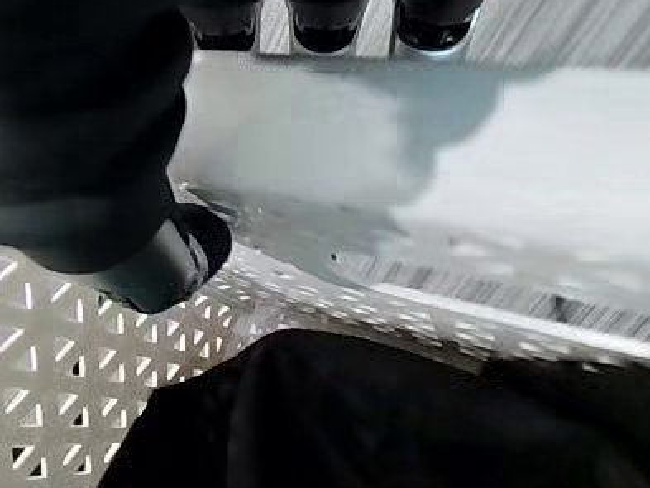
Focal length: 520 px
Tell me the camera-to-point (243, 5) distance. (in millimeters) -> About 98 millimeters
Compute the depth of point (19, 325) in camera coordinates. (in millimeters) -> About 117 millimeters
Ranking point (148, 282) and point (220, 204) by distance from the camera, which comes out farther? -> Point (220, 204)
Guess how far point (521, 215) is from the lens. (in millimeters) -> About 83 millimeters
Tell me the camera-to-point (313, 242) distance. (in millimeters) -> About 117 millimeters
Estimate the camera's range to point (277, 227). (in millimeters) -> About 111 millimeters
